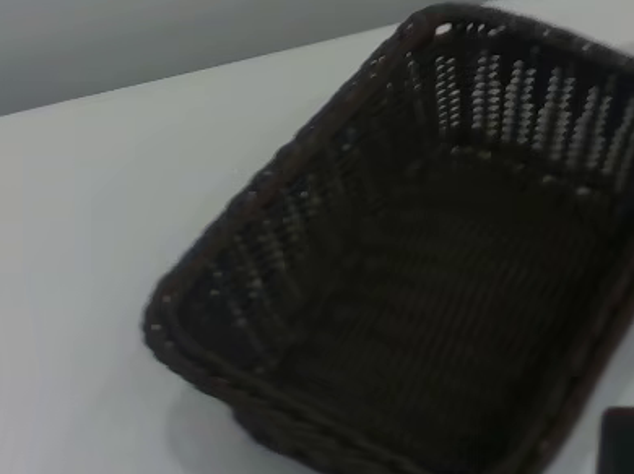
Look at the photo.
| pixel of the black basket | column 434, row 265 |
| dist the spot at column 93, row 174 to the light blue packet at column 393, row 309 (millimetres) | Not in view. |
